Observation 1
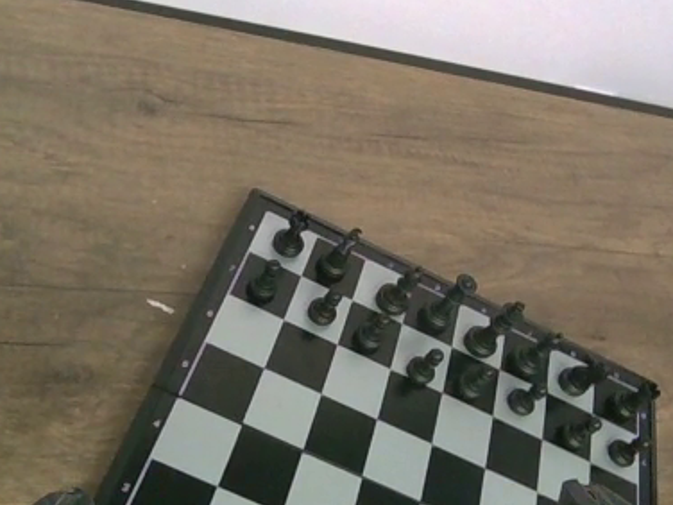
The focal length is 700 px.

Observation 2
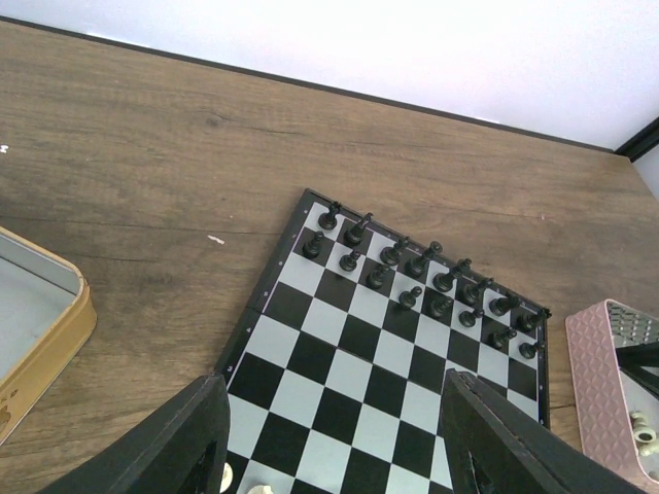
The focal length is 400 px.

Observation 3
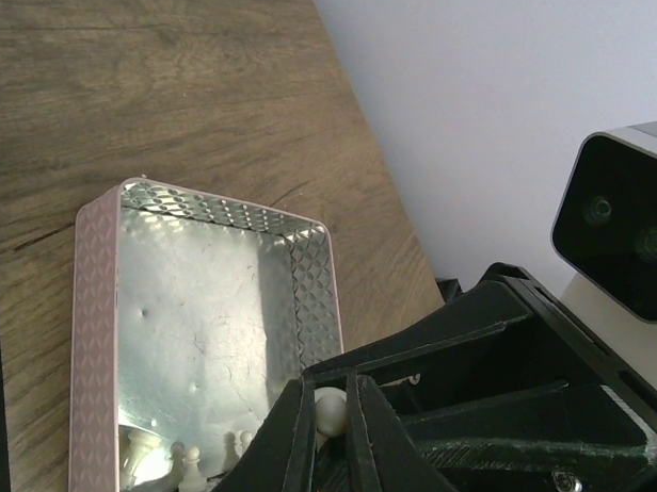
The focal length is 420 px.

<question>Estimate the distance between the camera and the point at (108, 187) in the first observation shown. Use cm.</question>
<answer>39.6</answer>
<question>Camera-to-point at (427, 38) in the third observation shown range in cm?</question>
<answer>51.2</answer>
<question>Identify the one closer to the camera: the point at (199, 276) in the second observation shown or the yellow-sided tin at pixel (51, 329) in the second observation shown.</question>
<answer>yellow-sided tin at pixel (51, 329) in the second observation shown</answer>
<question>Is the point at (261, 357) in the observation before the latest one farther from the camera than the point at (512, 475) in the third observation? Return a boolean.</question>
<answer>True</answer>
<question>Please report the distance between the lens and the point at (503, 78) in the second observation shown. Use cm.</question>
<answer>58.9</answer>
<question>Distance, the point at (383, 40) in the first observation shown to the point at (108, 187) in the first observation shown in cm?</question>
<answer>29.8</answer>
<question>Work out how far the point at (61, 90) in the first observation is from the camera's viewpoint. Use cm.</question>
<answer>42.5</answer>
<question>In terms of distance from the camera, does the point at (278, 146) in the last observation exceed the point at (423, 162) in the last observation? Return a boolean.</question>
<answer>False</answer>
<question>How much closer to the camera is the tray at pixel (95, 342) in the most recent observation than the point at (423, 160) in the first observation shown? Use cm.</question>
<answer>30.9</answer>
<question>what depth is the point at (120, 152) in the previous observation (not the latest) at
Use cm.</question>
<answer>35.9</answer>
